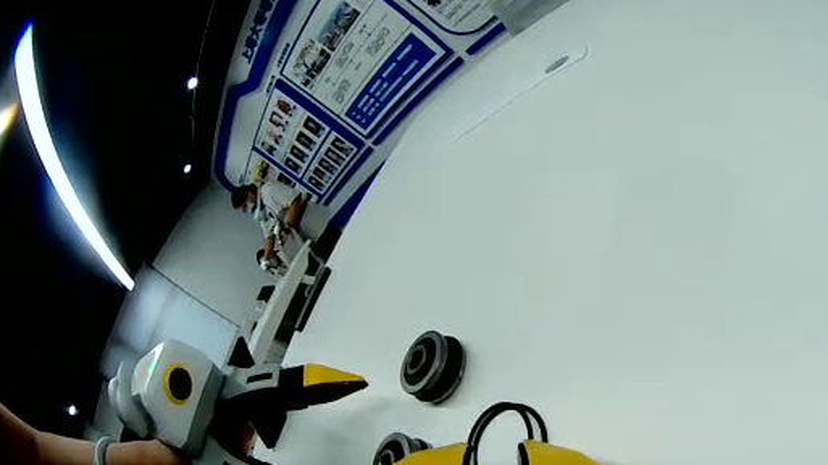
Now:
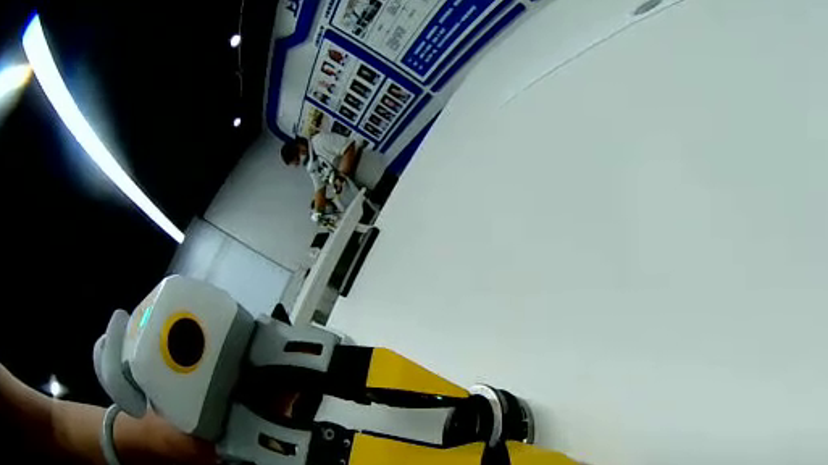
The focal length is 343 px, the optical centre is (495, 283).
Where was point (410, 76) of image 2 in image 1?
[353, 129]
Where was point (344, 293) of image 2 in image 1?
[300, 329]
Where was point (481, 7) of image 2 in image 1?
[423, 61]
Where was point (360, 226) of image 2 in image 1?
[306, 278]
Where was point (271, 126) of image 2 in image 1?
[219, 176]
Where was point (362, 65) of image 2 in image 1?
[308, 117]
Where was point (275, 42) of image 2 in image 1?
[228, 89]
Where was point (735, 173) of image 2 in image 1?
[588, 179]
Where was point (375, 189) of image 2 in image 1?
[319, 242]
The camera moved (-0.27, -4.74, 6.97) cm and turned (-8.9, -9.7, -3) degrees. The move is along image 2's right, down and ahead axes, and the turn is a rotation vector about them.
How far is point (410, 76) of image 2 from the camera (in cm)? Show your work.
Same point in image 1: (353, 129)
Lens distortion: too large to triangulate
Depth ≈ 237.4 cm
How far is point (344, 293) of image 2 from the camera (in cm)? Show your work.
Same point in image 1: (300, 329)
Lens distortion: too large to triangulate
Depth ≈ 63.0 cm
